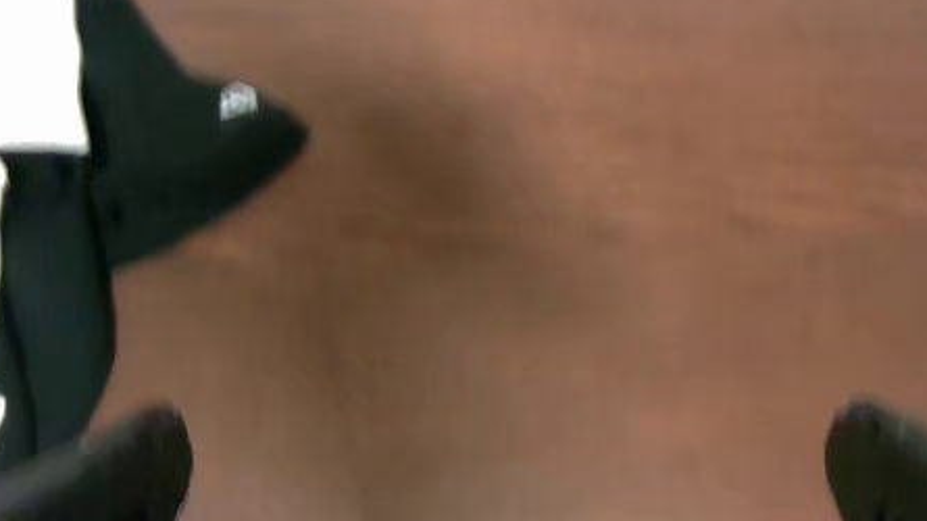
- Suppose you drive the end effector forward by 490 mm. Would you still come up short of the black garment near (101, 207)?
- no
- Which way is the black garment near (101, 207) from the gripper, left or right?
- left
- What's the fingertip-to-target distance if the target is the small white logo near (240, 94)? A rough figure will do.
- 312 mm
